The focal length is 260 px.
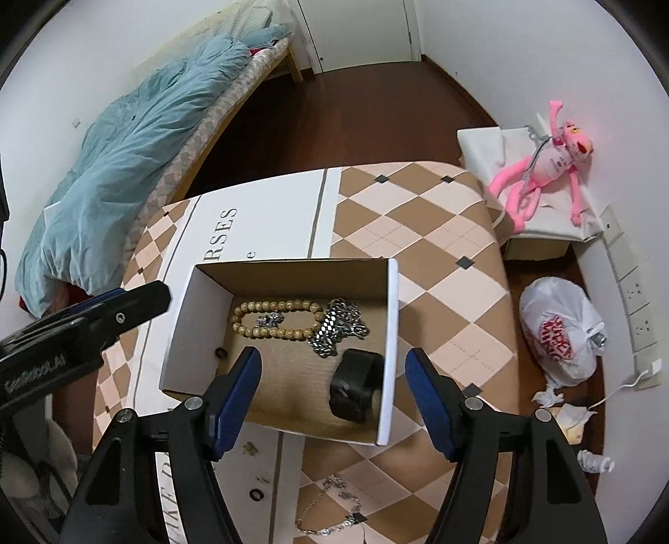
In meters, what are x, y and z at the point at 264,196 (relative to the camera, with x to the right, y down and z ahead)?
(-0.096, -0.125, 0.341)

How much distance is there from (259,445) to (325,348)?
11.4cm

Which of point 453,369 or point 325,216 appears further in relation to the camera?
point 325,216

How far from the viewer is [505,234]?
33.7 cm

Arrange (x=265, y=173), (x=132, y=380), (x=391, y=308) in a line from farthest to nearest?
(x=265, y=173) → (x=132, y=380) → (x=391, y=308)

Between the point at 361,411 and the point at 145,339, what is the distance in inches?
12.04

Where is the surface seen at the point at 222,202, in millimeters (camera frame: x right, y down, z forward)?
(-170, -128, 361)

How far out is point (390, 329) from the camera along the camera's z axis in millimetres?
149

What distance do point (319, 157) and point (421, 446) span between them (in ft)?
3.775

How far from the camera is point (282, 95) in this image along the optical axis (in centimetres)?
157.4

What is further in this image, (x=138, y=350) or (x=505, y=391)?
(x=138, y=350)

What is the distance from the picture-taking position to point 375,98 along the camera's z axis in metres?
1.244

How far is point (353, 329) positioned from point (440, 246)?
4.76 inches

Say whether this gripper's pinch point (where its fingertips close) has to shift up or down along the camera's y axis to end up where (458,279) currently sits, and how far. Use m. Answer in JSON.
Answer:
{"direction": "up", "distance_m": 0.041}

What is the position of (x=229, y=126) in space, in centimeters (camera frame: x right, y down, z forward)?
(-73.8, -114.0, 149.7)

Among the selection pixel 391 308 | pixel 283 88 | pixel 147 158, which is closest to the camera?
pixel 391 308

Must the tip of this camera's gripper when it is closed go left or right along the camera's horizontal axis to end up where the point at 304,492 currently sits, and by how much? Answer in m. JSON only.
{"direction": "left", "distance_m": 0.025}

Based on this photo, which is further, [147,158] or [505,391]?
[147,158]

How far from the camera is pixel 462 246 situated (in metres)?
0.236

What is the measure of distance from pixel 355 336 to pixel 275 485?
0.161 metres

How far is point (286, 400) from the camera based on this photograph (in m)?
0.213

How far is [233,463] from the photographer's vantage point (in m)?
0.194

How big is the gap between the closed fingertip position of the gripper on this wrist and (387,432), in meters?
0.054

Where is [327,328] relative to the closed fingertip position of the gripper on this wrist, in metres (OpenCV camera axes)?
(-0.005, 0.002, 0.099)

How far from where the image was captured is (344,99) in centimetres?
130.8

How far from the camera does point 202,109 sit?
603 mm

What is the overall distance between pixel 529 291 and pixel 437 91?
139.5cm
